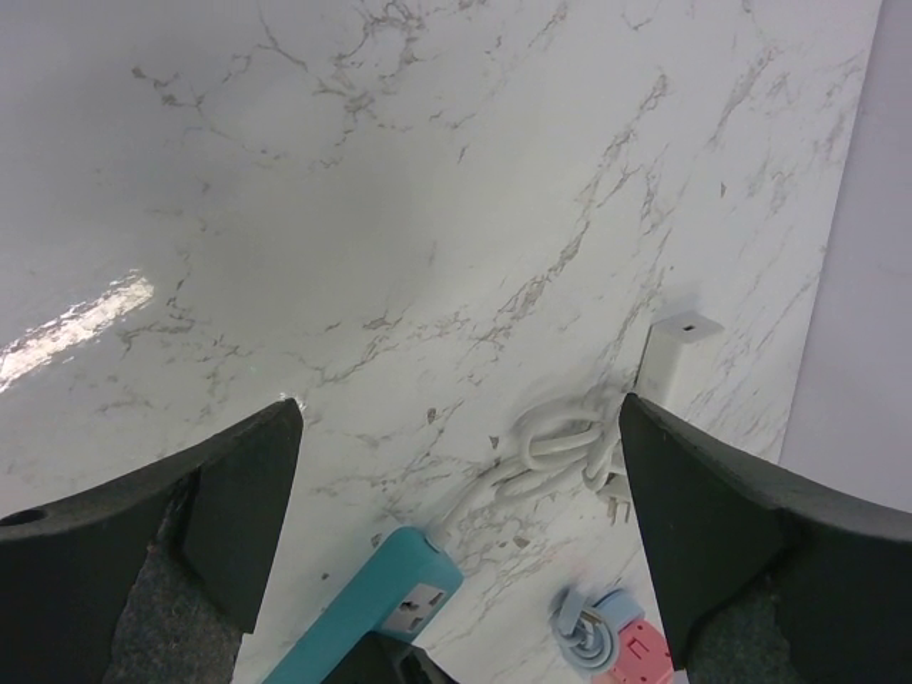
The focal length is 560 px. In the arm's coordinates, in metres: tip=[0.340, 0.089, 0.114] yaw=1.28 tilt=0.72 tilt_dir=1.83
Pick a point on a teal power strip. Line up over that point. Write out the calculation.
Teal power strip: at (409, 577)
Spot straight below the gripper: (302, 285)
Offset right in the image ≈ 0.025 m
Offset up in the image ≈ -0.178 m
Image right, in the arm's axes = (cos(yaw), sin(yaw)) = (cos(1.28), sin(1.28)) = (0.287, 0.958)
Image up, in the arm's axes = (-sin(yaw), cos(yaw)) = (-0.958, 0.287)
Move = offset right · image right + offset up · image up = 0.025 · (0.287, 0.958) + (-0.178) · (-0.958, 0.287) = (0.178, -0.027) m
Target = tip + move = (0.340, 0.089) + (0.178, -0.027) = (0.518, 0.062) m
Length of the move = √(0.178² + (-0.027)²) = 0.180 m
Lined up to begin with (within 0.02 m)? 0.180 ≥ 0.02, so no
